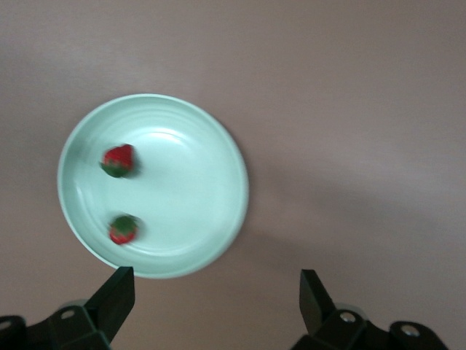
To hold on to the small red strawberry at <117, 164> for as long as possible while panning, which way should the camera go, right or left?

left

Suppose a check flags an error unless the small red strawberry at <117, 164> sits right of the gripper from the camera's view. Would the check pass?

no

